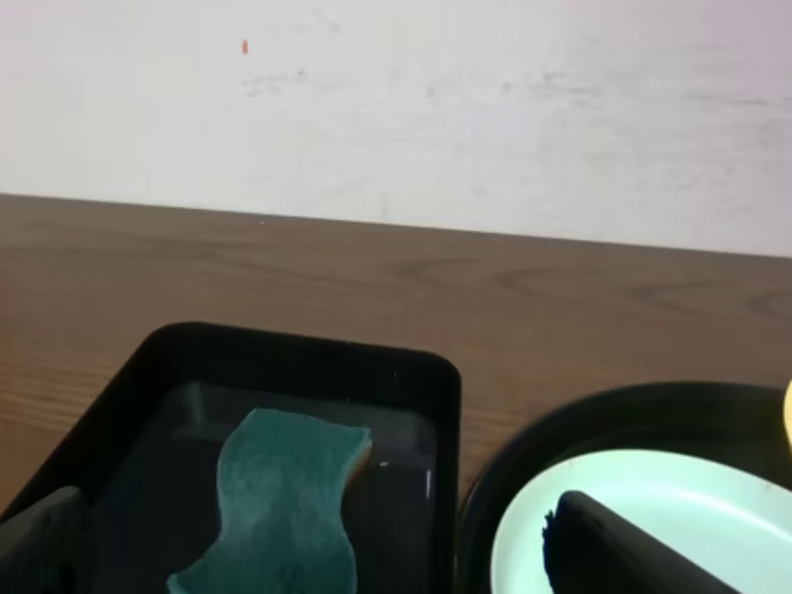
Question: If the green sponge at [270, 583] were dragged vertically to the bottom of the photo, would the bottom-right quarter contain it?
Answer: no

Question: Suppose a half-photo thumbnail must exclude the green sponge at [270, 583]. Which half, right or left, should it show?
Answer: right

